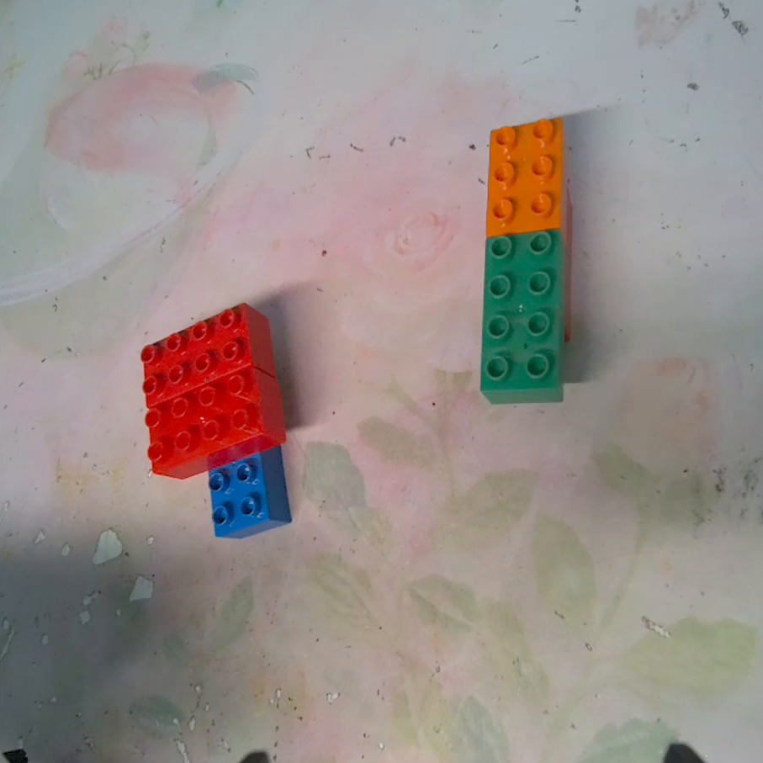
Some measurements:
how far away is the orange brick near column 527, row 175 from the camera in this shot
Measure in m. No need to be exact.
0.24 m
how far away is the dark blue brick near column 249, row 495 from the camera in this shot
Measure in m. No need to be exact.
0.28 m
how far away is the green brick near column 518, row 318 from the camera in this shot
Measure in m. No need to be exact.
0.23 m
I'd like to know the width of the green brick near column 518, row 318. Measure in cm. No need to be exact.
3 cm
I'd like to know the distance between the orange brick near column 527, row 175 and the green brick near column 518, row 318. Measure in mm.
60 mm
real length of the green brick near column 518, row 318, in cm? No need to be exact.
7 cm
